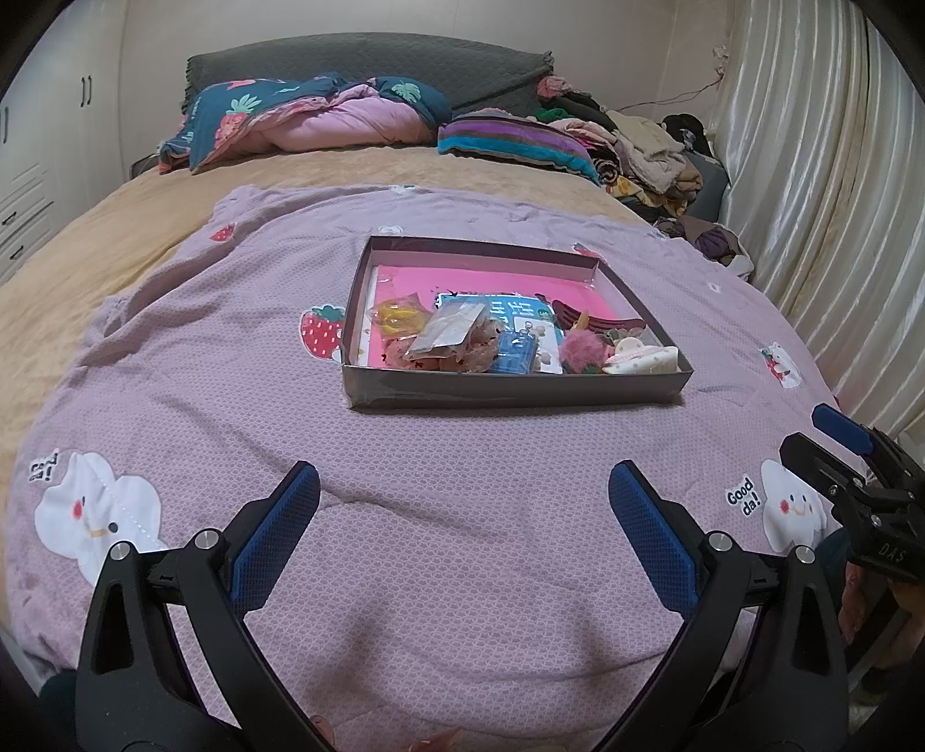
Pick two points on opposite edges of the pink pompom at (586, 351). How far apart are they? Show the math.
Physical size ≈ 3.9 cm
Opposite edges: (559, 351), (606, 351)
Apparent size = 606 - 559 = 47 px
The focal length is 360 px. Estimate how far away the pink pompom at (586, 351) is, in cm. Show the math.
Depth = focal length × physical size / apparent size = 360 × 3.9 / 47 = 29.9 cm
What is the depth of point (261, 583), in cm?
6.3
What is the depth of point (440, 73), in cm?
146.8
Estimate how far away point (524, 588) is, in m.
0.169
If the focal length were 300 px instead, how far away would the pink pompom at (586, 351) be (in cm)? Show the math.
Depth = focal length × physical size / apparent size = 300 × 3.9 / 47 = 24.9 cm
